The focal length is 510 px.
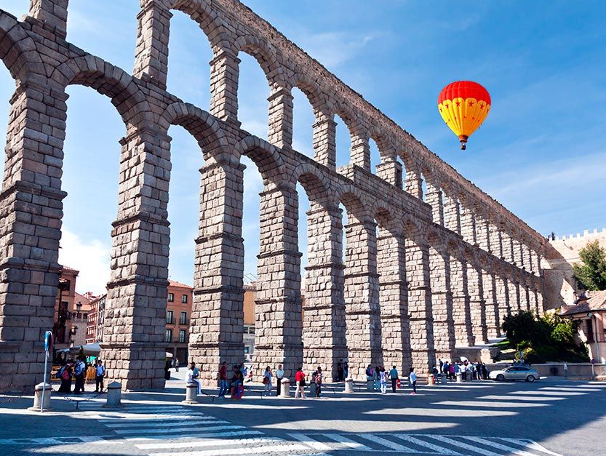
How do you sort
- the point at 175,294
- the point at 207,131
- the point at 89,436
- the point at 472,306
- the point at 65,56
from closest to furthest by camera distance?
the point at 89,436 → the point at 65,56 → the point at 207,131 → the point at 472,306 → the point at 175,294

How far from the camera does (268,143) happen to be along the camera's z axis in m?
26.5

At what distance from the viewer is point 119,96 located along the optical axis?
20553 mm

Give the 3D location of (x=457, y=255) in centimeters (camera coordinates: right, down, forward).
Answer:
(1386, 248, 4600)

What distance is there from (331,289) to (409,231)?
1293 centimetres

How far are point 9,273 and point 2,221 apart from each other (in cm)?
216

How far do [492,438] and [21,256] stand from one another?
47.4 feet

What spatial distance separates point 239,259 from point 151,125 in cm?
686

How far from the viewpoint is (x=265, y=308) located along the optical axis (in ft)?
85.7

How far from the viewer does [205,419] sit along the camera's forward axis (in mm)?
13321

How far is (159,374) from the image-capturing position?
18895 mm

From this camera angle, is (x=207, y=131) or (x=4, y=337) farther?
(x=207, y=131)

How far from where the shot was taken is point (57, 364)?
89.2 feet

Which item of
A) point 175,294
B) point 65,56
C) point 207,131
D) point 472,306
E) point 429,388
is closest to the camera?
point 65,56

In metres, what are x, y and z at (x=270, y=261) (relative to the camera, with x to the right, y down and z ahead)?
(-1.69, 1.73, 26.48)

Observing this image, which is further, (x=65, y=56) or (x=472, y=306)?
(x=472, y=306)

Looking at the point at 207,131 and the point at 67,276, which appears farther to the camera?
the point at 67,276

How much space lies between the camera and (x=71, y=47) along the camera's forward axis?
1864cm

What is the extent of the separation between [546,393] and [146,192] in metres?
21.9

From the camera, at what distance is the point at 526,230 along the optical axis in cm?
7317

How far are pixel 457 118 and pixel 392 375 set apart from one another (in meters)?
16.8

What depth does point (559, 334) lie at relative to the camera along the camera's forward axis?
48168 millimetres

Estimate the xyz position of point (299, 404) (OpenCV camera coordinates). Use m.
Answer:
(-0.13, 6.26, 18.21)
